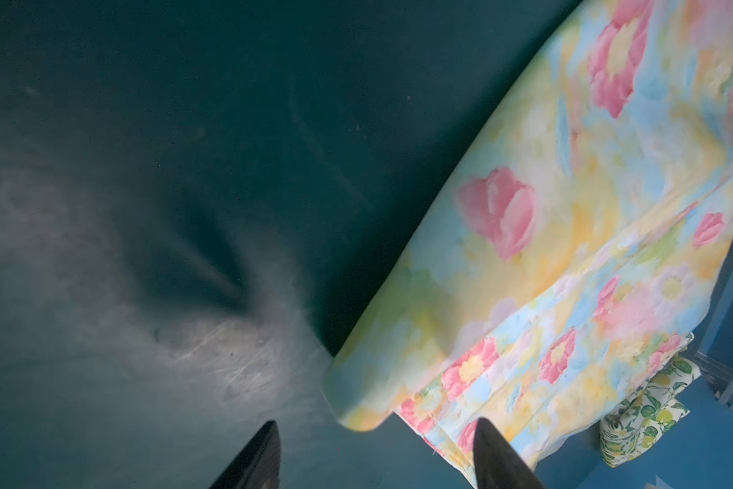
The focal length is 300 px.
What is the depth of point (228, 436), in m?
0.127
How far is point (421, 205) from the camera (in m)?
0.127
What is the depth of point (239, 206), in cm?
9.2
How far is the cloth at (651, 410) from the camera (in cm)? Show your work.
Real size: about 18.8 cm
Opposite edges: (602, 453), (699, 369)
Apparent size = sqrt((699 - 602)^2 + (453 - 369)^2) = 128 px
Distance = focal length * real size / apparent size = 300 * 18.8 / 128 = 44.1 cm
